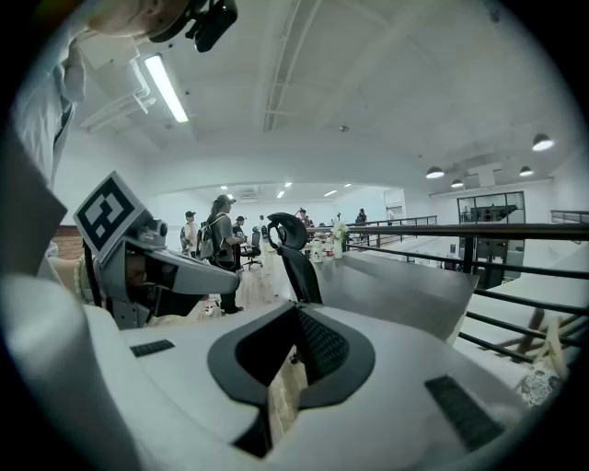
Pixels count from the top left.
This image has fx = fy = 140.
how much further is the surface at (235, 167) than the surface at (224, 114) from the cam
0.77 m
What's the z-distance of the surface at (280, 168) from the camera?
2.93 m
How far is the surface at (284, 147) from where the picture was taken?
2.81 m
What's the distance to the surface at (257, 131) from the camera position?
2.57 m
